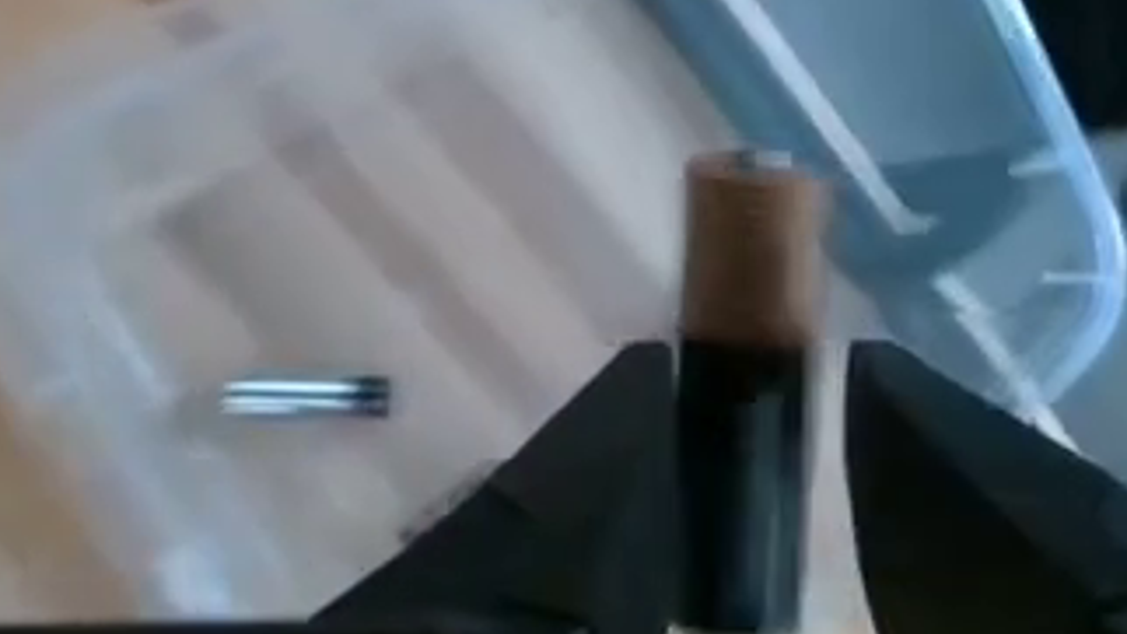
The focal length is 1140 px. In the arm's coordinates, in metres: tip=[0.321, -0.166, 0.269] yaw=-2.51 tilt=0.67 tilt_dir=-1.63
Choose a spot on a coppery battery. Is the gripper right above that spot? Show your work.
Coppery battery: at (750, 327)
Where the gripper would land: (778, 387)
Error right in the picture ≈ -0.004 m
Error up in the picture ≈ 0.006 m
Picture right, in the arm's axes = (cos(yaw), sin(yaw)) = (cos(-2.51), sin(-2.51)) = (-0.807, -0.590)
Picture up, in the arm's axes = (-sin(yaw), cos(yaw)) = (0.590, -0.807)
Move = error right * picture right + error up * picture up = -0.004 * (-0.807, -0.590) + 0.006 * (0.590, -0.807) = (0.007, -0.002) m
Goal = tip + move = (0.321, -0.166) + (0.007, -0.002) = (0.328, -0.168) m
Length of the move = sqrt(0.007^2 + (-0.002)^2) = 0.007 m
Lined up (within 0.02 m)? 0.007 < 0.02, so yes
